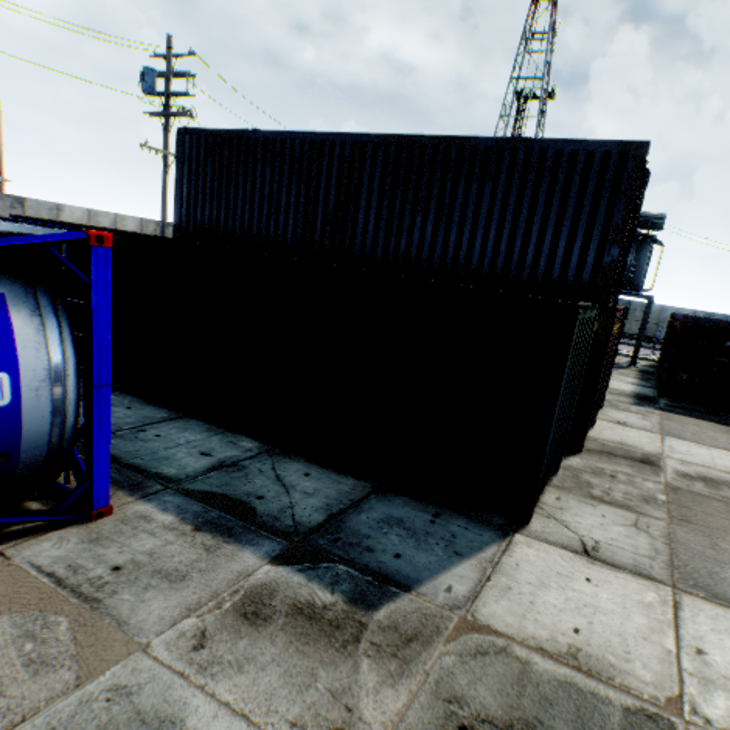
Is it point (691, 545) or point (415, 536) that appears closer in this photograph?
point (415, 536)

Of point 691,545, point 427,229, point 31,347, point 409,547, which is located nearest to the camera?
point 31,347

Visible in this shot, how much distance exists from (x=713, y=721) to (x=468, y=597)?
2.18 meters

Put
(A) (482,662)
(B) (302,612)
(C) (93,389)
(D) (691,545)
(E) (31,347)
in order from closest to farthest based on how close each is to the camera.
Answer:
(A) (482,662), (B) (302,612), (E) (31,347), (C) (93,389), (D) (691,545)

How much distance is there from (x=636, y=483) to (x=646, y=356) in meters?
26.4

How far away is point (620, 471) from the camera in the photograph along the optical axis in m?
9.10

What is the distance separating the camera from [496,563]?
552cm

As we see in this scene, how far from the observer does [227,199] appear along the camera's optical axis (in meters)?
14.3

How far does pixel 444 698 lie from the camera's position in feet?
11.8

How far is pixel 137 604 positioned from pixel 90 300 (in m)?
2.86

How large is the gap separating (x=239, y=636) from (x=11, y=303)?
349cm

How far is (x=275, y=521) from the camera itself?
591cm

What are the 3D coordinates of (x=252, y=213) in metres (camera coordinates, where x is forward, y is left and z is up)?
(13.91, 2.96, 4.00)

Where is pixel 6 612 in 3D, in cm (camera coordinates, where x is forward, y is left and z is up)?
(406, 286, -201)

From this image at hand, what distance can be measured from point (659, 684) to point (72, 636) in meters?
4.84

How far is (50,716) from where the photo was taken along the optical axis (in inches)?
126

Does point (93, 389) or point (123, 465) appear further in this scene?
point (123, 465)

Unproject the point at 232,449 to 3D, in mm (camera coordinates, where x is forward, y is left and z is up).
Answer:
(7881, 2055, -1361)

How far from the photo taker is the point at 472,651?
13.5ft

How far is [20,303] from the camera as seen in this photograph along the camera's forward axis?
184 inches

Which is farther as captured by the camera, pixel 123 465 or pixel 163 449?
pixel 163 449

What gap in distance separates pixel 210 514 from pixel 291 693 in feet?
8.99

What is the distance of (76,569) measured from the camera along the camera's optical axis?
15.3 ft
